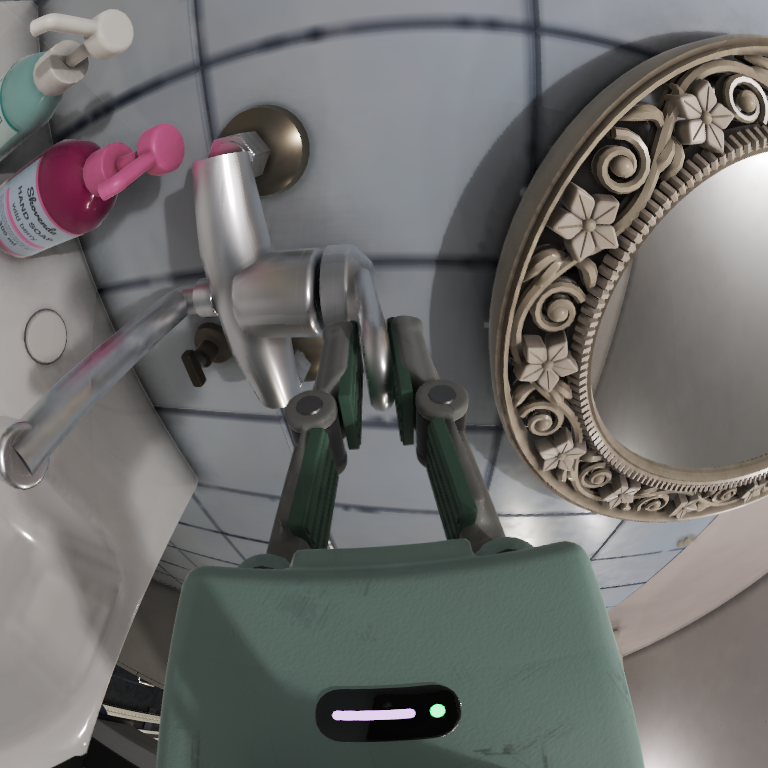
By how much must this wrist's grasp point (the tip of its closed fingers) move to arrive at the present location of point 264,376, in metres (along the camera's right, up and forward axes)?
(-0.069, -0.002, 0.079)

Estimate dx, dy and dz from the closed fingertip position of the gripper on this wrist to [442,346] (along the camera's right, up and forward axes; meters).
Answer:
(0.046, 0.021, 0.134)

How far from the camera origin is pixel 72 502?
243mm

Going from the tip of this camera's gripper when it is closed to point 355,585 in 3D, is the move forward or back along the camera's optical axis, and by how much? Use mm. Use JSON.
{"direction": "back", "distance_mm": 85}

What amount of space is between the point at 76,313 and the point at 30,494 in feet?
0.61

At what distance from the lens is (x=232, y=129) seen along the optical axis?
0.17 meters

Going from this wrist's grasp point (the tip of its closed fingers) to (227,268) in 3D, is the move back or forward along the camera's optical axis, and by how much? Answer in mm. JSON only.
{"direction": "forward", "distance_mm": 32}

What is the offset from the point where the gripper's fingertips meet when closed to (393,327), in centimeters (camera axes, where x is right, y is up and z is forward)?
(0.6, 1.4, -0.3)

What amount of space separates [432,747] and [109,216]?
1.158 feet

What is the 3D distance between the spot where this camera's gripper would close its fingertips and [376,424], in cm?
20.1

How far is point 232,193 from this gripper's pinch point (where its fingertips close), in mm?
110

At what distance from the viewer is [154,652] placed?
0.83 metres

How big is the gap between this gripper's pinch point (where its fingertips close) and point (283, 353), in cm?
9.6

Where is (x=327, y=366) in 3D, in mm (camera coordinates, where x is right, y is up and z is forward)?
(-18, 6, 118)

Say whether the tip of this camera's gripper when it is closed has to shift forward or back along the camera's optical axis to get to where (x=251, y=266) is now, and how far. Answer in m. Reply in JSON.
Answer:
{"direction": "forward", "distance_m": 0.035}

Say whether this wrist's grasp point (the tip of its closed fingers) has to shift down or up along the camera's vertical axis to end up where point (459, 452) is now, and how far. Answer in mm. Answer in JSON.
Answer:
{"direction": "down", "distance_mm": 23}

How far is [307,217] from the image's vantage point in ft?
0.72

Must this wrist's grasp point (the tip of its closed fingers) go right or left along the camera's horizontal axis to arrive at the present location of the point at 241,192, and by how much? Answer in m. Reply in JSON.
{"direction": "left", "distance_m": 0.065}

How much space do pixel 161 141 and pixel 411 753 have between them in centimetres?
21.7

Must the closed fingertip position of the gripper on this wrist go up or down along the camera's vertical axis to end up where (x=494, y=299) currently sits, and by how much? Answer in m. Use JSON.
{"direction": "up", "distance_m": 0.044}
